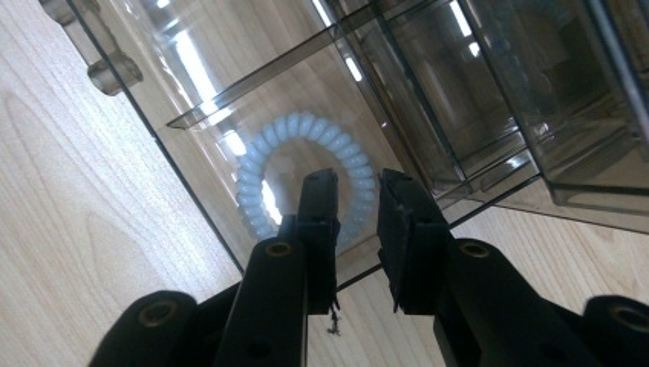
Now determine: the surface at <583, 26> or the surface at <573, 187>, which is farther from the camera?
surface at <573, 187>
Estimate the real-world distance between the surface at <208, 48> and the surface at <158, 194>. (in mm) Leave out the unit.
70
ok so the surface at <614, 118> and the surface at <208, 48>, which one is further away from the camera in this shot
surface at <208, 48>
How far is the surface at <158, 194> from me, looking through this camera in mm? Leave out the unit.
149
From this vantage point, how far off is the surface at <415, 118> in mm? Leave out the unit.
165
How far away does the surface at <129, 285> sit from the point where this was shot in mm? Leave out the unit.
150
